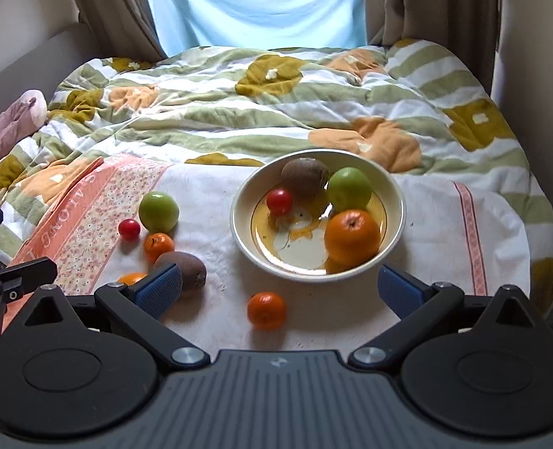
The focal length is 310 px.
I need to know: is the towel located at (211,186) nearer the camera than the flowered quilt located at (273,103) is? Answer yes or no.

Yes

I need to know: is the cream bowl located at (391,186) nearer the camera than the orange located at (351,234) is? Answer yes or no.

No

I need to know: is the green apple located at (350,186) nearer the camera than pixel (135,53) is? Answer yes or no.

Yes

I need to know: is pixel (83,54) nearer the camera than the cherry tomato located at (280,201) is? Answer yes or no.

No

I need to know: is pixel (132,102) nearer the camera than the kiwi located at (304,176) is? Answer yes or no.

No

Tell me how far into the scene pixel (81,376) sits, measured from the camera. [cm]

About 4.6cm from the camera.

